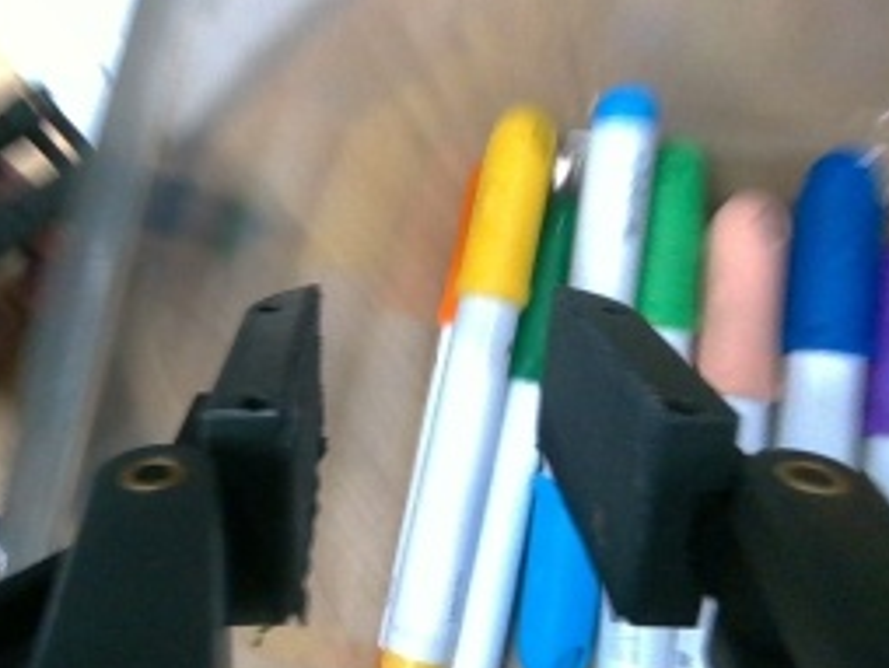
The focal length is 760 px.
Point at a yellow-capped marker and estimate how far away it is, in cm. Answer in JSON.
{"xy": [456, 449], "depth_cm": 18.2}
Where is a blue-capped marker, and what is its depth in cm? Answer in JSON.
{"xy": [838, 208], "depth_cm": 16.4}
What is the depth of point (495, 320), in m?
0.177
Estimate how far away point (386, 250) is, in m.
0.221
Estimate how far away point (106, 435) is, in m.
0.242
